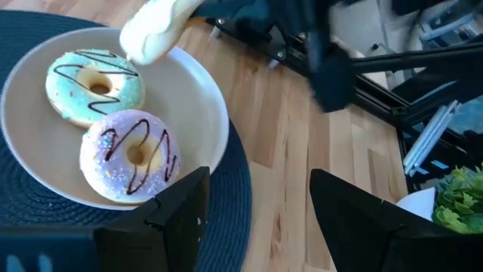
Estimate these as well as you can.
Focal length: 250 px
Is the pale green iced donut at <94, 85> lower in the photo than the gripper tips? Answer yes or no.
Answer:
No.
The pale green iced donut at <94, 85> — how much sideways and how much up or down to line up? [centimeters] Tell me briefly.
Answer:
Shift it 15.4 centimeters left and 2.4 centimeters up.
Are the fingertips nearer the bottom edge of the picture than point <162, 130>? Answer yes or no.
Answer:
Yes.
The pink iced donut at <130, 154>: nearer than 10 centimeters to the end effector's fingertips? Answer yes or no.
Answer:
No
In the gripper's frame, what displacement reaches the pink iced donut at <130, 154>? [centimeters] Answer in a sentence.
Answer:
Move the gripper 10.9 centimeters left, 3.0 centimeters down and 9.6 centimeters forward.
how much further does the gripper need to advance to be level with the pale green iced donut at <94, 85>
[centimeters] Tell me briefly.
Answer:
14.0 centimeters ahead.
